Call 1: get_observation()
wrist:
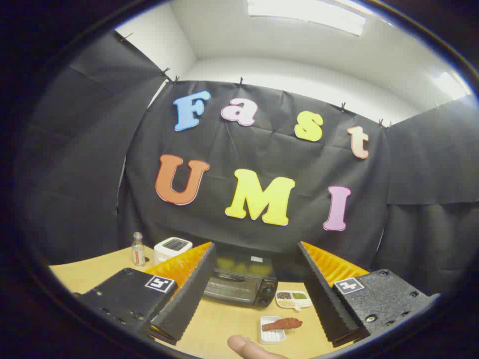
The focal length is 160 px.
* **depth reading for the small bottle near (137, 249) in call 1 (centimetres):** 51.7
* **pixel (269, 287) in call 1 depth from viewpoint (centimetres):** 37.6
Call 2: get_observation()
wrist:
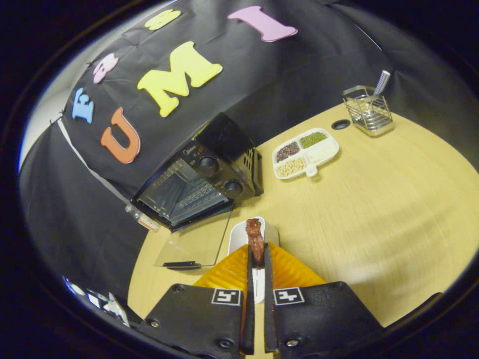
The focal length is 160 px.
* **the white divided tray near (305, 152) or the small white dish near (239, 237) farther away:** white divided tray
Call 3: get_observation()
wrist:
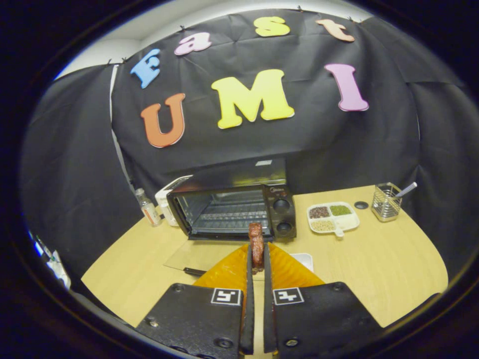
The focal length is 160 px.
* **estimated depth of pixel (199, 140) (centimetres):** 75.5
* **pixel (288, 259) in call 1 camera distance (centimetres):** 73.8
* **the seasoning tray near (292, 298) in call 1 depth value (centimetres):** 46.7
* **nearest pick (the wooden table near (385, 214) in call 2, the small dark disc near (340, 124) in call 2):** wooden table
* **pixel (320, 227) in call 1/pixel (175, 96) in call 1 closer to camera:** pixel (320, 227) in call 1
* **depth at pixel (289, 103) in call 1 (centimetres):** 94.2
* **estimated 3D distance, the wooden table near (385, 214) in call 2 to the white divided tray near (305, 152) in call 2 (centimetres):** 23.6
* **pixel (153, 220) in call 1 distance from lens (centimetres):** 81.9
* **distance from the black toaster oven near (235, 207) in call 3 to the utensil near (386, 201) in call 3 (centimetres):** 50.4
